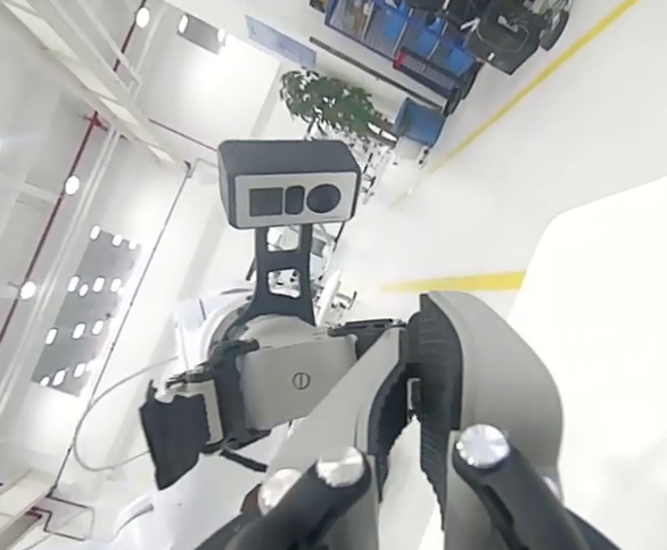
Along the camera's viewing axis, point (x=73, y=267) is 9.257 meters out.
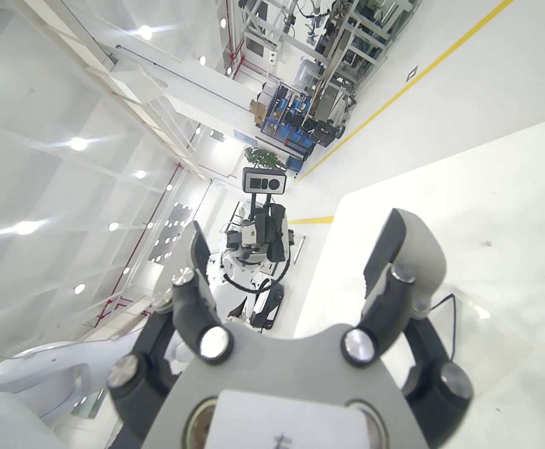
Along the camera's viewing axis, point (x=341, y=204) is 0.762 meters out.
